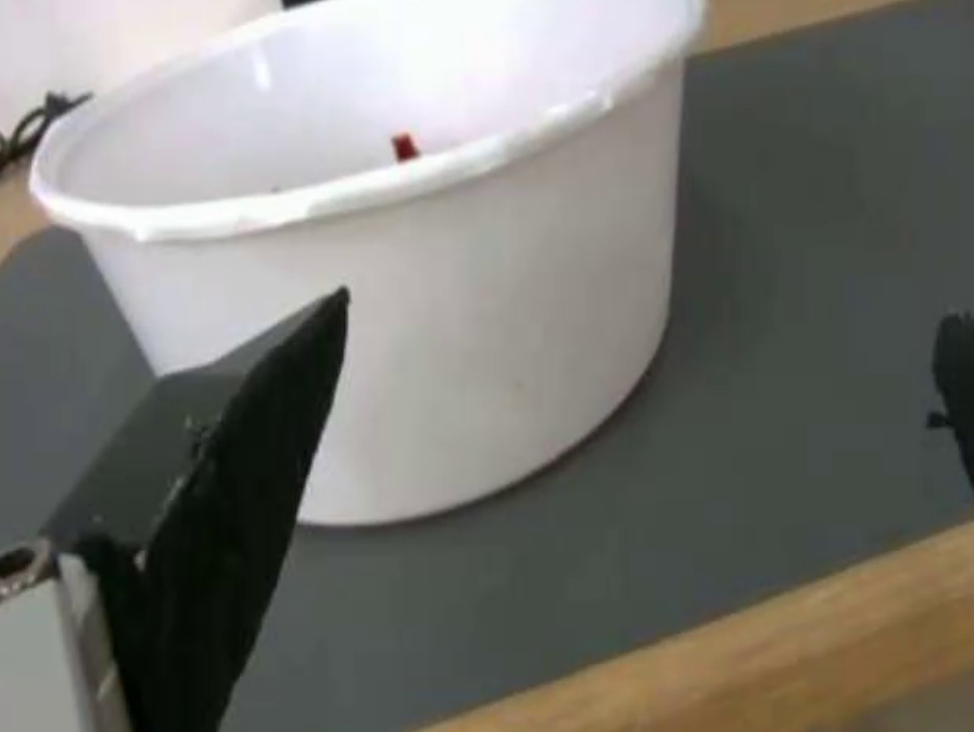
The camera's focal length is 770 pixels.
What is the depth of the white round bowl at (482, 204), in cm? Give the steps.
Physical span ≈ 16.8 cm
Edge pixels: (150, 363), (680, 111)
Apparent span = √((680 − 150)² + (363 − 111)²) = 587 px
Depth = focal length × physical span ÷ apparent span = 770 × 16.8 ÷ 587 = 22.0 cm
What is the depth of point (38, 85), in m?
0.703
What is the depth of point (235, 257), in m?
0.181
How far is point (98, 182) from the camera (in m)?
0.261
